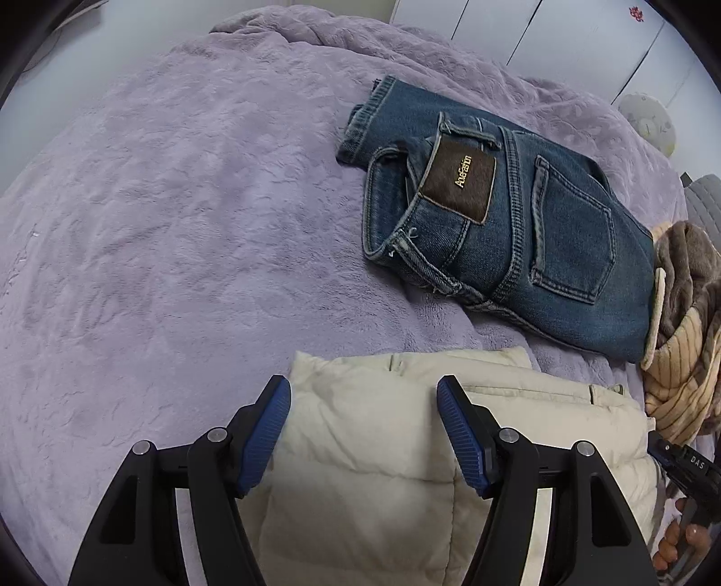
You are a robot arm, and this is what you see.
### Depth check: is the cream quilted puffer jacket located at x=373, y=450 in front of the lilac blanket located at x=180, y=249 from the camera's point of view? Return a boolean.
true

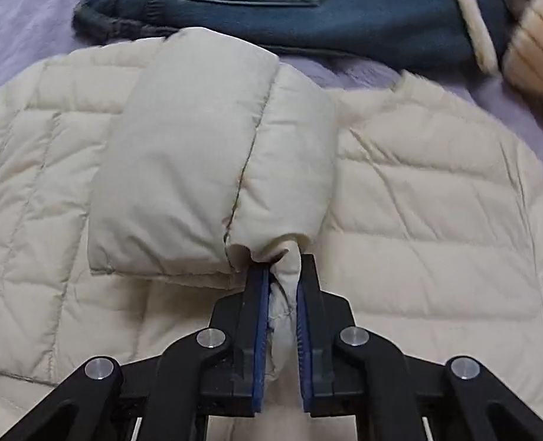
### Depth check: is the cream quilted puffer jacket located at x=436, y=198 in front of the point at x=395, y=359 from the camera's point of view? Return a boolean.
false

